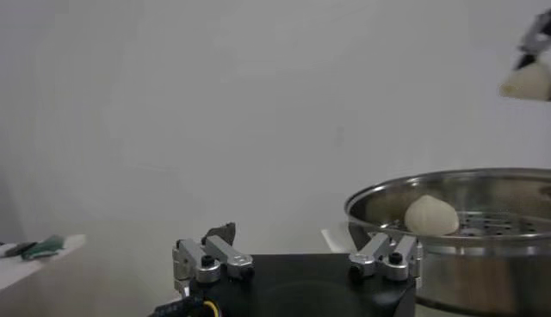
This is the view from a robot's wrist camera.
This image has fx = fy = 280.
* **measured depth of the spot at (x=25, y=25):** 63.5 centimetres
* **the spot at (x=117, y=156) depth (from camera):** 66.3 centimetres
* **the spot at (x=105, y=58) to the spot at (x=25, y=25) dist:** 19.0 centimetres
* **the spot at (x=135, y=257) z distance from camera:** 68.6 centimetres
* **the spot at (x=412, y=106) z-depth:** 65.0 centimetres
* **range to the spot at (x=145, y=185):** 66.9 centimetres
* **camera depth of the spot at (x=1, y=202):** 67.6 centimetres
